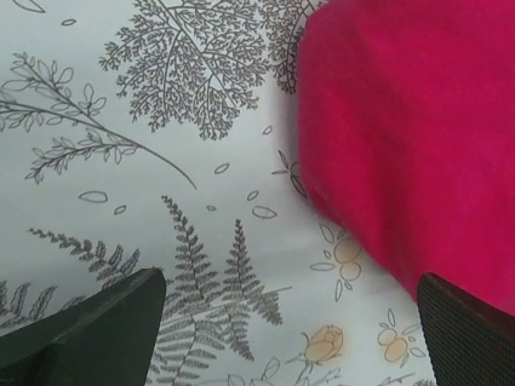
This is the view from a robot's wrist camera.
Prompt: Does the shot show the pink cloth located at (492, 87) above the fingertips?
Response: Yes.

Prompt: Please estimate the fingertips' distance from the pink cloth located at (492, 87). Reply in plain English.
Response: Measured at the fingertips, my distance to the pink cloth is 3.5 inches.

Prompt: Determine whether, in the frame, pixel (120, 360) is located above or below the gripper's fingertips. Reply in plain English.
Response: In the frame, pixel (120, 360) is below the gripper's fingertips.

